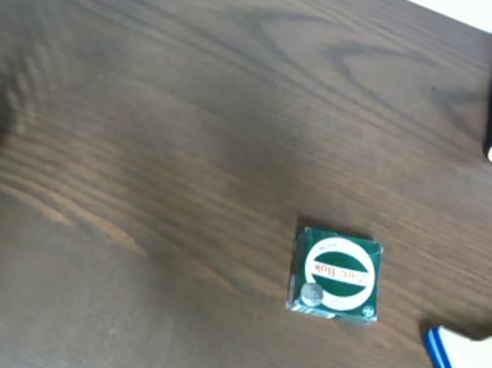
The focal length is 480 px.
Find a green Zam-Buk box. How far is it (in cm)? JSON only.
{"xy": [336, 259], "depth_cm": 36.6}
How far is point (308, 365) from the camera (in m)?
0.368
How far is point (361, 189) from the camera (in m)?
0.417
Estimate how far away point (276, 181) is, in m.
0.410
